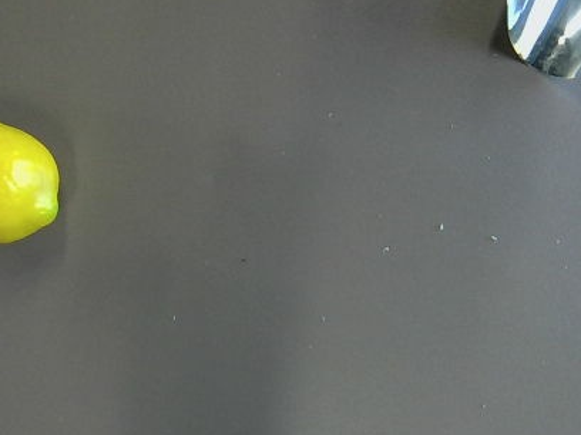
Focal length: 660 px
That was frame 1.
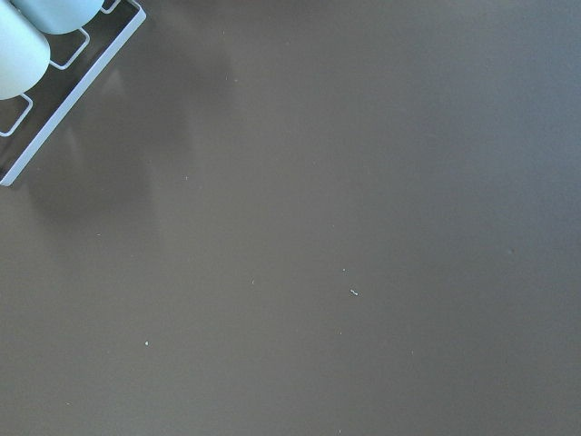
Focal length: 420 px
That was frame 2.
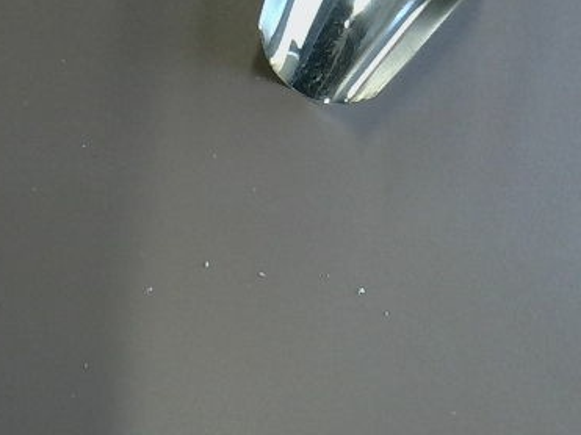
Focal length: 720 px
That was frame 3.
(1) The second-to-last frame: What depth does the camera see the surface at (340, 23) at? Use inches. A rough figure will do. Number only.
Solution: 17
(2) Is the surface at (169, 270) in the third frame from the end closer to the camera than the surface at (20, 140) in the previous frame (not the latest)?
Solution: Yes
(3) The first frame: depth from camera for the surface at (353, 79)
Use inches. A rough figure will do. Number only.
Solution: 14
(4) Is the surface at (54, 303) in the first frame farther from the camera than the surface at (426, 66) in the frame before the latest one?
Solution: No
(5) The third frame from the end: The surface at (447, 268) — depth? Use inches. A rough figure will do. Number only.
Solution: 14
